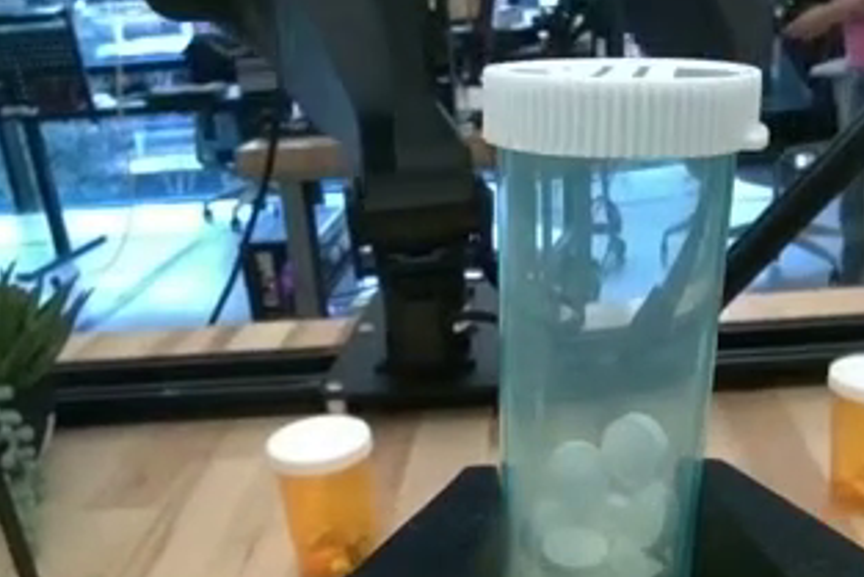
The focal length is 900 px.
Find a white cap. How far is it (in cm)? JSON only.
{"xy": [586, 109], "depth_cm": 7.7}
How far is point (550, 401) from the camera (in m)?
0.094
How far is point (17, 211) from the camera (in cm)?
363.6
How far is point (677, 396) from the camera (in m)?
0.093
